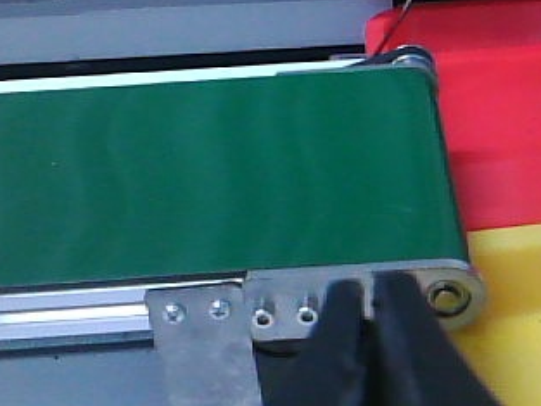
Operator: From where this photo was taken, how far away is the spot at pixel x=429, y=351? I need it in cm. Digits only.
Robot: 9.1
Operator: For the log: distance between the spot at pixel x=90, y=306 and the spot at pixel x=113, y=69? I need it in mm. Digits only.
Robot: 337
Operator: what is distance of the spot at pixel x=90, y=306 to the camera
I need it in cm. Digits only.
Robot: 30.7
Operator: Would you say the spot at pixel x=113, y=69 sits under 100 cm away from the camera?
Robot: yes
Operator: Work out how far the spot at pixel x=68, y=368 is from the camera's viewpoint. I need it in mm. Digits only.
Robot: 371
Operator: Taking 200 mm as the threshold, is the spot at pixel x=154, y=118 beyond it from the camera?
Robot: yes
